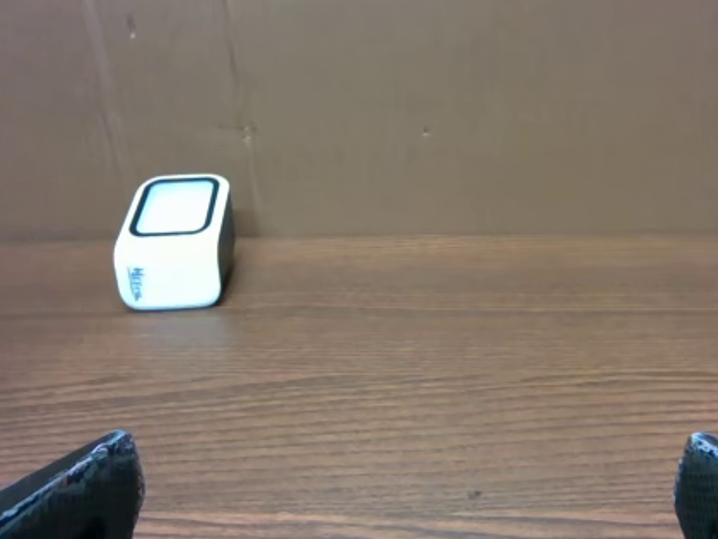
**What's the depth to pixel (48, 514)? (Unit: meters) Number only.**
0.076

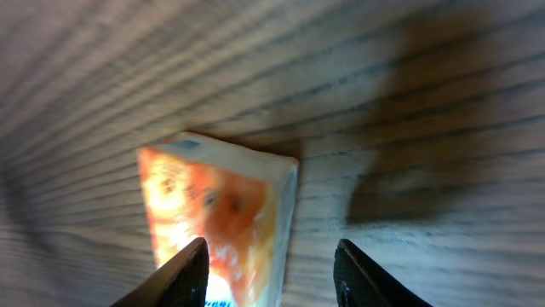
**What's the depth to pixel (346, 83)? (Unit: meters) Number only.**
0.087

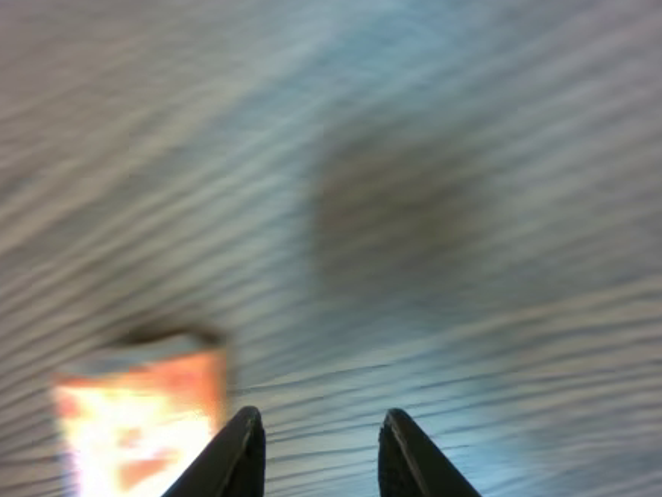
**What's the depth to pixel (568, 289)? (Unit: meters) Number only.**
0.186

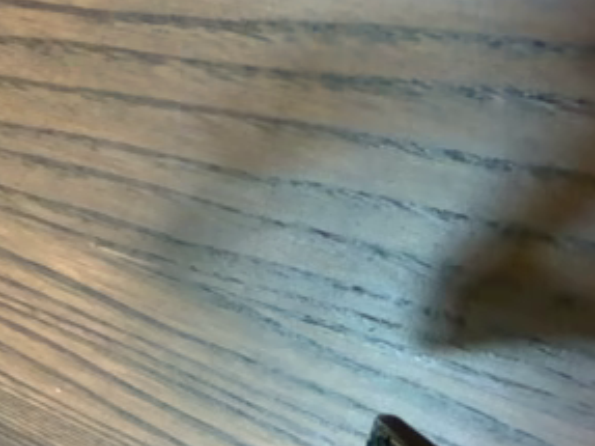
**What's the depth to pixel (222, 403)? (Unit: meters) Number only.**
0.133

